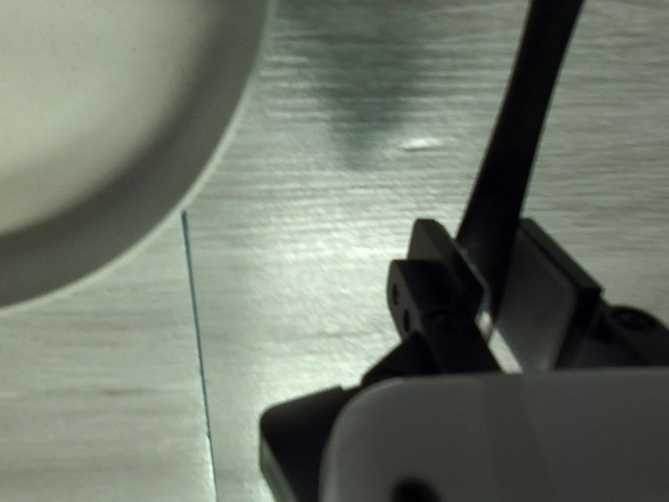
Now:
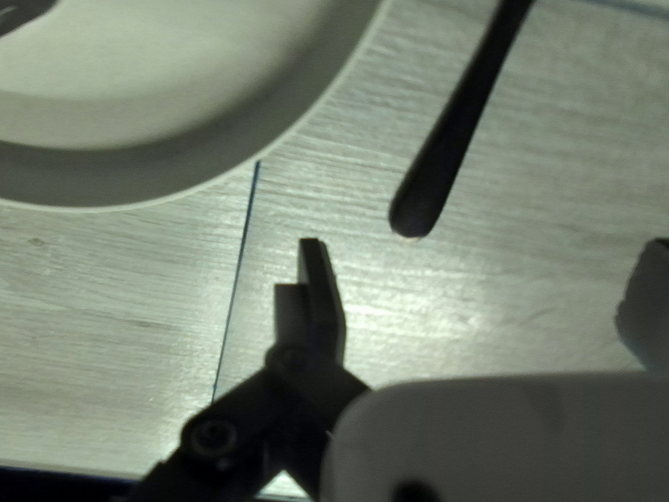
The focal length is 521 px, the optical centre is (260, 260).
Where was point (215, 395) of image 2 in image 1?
[212, 442]
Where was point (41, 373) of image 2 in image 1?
[25, 454]
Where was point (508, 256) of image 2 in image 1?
hidden
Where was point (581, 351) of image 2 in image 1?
hidden
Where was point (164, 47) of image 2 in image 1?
[34, 112]
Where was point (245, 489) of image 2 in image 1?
on the gripper
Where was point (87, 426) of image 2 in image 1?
[90, 492]
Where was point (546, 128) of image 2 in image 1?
hidden
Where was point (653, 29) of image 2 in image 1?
out of view
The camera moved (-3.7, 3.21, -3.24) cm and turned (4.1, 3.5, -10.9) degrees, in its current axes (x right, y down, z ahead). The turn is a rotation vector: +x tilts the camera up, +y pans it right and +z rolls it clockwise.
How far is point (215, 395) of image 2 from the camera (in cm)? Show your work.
Same point in image 1: (212, 442)
Lens distortion: small
With the camera's turn undone = (212, 442) rotated by (-4.1, -3.5, 10.9) degrees = (140, 471)
Parallax in y = 471 − 395 = 76 px
Pixels from centre = 471 − 260 = 211 px
Depth = (focal length × move down − pixels from centre × move ahead) / parallax = (521 × 3.21 − 211 × (-3.24)) / 76 = (1672.41 − (-683.64)) / 76 = 2356.05 / 76 = 31.0 cm
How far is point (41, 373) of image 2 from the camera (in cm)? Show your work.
Same point in image 1: (25, 454)
Lens distortion: small
With the camera's turn undone = (25, 454) rotated by (-4.1, -3.5, 10.9) degrees = (-60, 450)
Parallax in x = -60 − 41 = -101 px
Pixels from centre = -60 − 260 = -320 px
Depth = (focal length × move right − pixels from centre × move ahead) / parallax = (521 × (-3.7) − (-320) × (-3.24)) / (-101) = (-1927.7 − 1036.8) / (-101) = -2964.5 / (-101) = 29.4 cm
